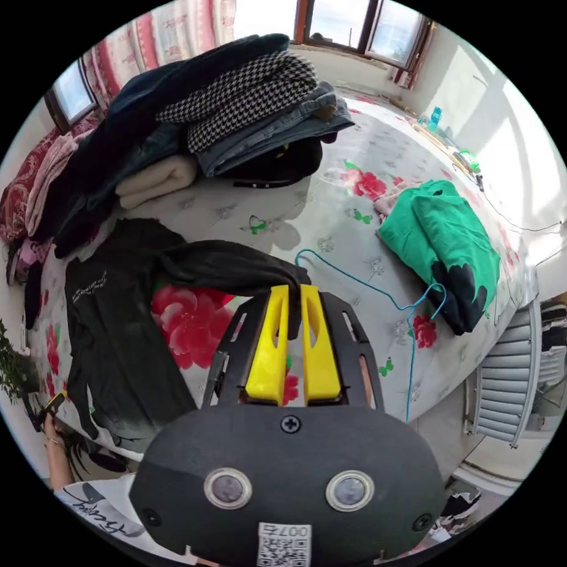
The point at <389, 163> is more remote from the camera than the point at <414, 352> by 17.4 cm.
